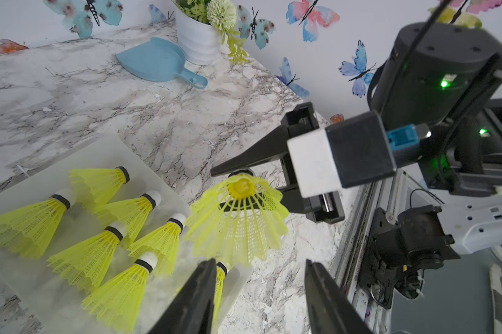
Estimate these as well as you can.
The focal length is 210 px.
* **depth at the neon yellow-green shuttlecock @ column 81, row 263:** 23.7 centimetres.
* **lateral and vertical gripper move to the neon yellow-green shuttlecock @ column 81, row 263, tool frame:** Left 20.3 centimetres and down 12.6 centimetres.
